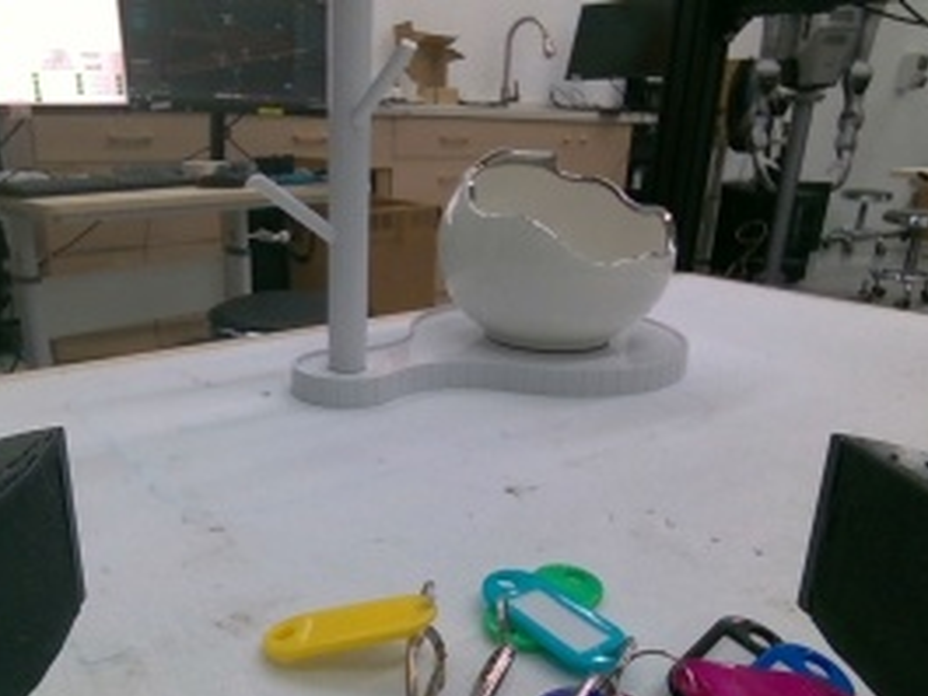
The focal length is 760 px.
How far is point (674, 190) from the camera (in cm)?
260.9
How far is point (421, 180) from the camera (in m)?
2.38
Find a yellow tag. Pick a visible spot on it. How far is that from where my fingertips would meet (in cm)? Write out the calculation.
Where the fingertips would meet: pixel (429, 470), depth ≈ 11.4 cm
Yellow tag: pixel (344, 627), depth ≈ 20.5 cm
Forward = object depth − fingertip depth = 20.5 − 11.4 = 9.1 cm
Right of the fingertips ≈ -1.5 cm
Down from the fingertips ≈ 4.9 cm
Distance = √(forward² + right² + down²) = √(9.1² + (-1.5)² + 4.9²) = 10.4 cm
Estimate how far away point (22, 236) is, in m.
1.79
